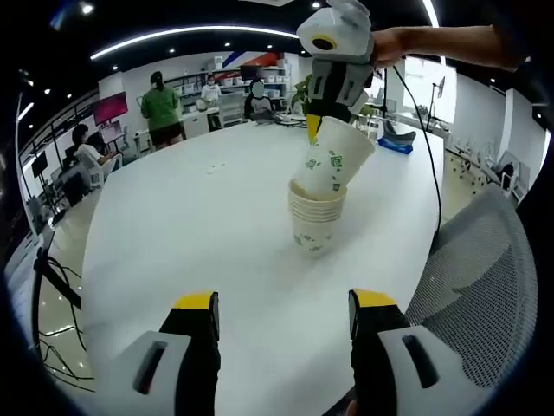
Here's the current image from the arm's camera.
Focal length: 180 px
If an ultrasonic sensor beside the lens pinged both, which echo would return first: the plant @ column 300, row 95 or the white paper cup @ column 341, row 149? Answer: The white paper cup.
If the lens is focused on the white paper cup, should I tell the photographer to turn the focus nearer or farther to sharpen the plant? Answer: Farther.
